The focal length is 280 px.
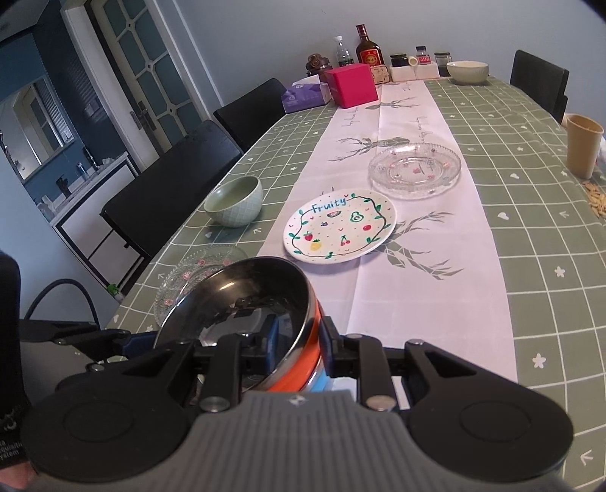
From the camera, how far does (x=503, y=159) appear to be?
35.9 cm

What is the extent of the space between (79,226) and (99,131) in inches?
31.52

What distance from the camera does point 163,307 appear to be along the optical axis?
0.353 m

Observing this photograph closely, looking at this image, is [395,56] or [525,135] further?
[395,56]

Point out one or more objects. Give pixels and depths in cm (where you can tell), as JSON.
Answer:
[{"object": "pink box", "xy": [352, 85], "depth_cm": 72.0}, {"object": "white bowl", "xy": [468, 72], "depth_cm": 63.0}, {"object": "tan cup", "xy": [583, 146]}, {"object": "green bowl", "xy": [235, 203]}]

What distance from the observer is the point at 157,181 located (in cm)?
55.6

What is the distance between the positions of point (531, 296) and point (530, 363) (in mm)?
71

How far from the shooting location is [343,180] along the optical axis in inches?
17.96

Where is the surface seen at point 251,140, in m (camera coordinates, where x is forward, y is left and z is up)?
(0.818, 0.147, 0.351)

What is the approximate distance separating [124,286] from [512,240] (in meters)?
2.105

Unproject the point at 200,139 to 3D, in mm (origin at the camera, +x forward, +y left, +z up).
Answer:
(670, 258, 301)

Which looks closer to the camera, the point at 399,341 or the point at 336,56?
the point at 399,341

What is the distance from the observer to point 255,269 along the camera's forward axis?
0.200m

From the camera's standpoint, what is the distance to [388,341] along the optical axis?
23.3 centimetres

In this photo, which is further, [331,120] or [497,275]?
[331,120]

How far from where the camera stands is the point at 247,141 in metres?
0.803

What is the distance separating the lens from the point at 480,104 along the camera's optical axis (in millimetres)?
536

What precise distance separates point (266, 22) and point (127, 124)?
4.180 feet
